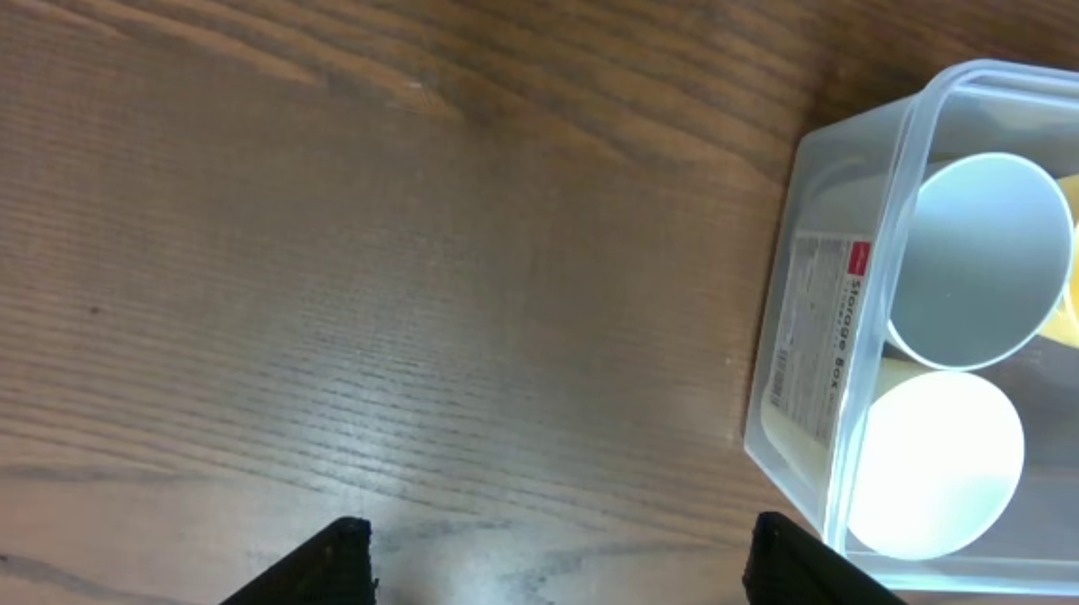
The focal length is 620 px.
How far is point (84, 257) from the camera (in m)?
0.257
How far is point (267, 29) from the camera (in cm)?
25.1
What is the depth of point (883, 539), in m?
0.229
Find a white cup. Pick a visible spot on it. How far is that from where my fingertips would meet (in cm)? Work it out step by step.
Where the fingertips would meet: pixel (541, 547), depth ≈ 9.5 cm
White cup: pixel (988, 257), depth ≈ 24.0 cm
Forward = object depth - fingertip depth = 24.0 - 9.5 = 14.5 cm
Right of the fingertips ≈ 17.4 cm
Down from the fingertips ≈ -6.1 cm
Straight-line distance = √(forward² + right² + down²) = √(14.5² + 17.4² + (-6.1)²) = 23.5 cm
